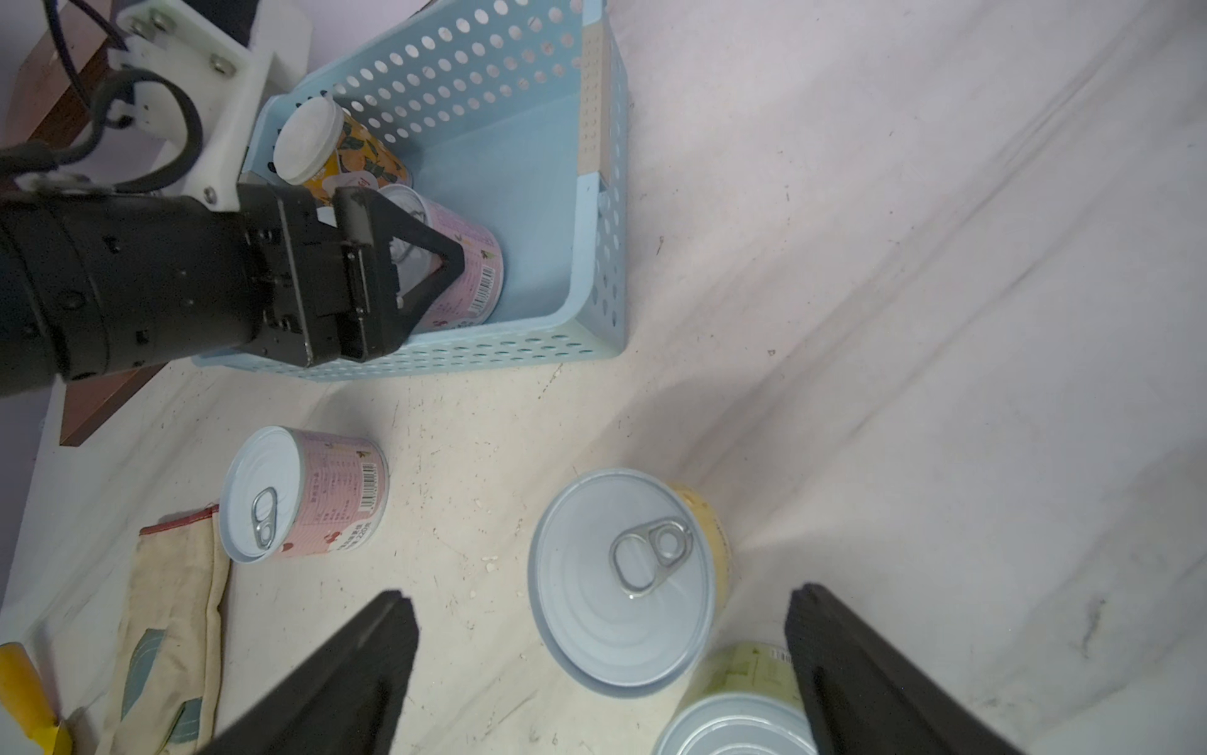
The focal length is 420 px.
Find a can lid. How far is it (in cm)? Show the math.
Position in the image: (622, 577)
Edges: (529, 583), (715, 583)
Span in the image = 715 − 529 = 186 px
Real span ≈ 7.4 cm
Depth = focal length × real span ÷ span in the image = 420 × 7.4 ÷ 186 = 16.7 cm
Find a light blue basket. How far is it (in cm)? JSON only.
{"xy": [492, 87], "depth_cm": 31.2}
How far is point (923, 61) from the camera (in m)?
0.23
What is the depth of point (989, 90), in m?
0.21
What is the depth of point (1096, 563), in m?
0.15
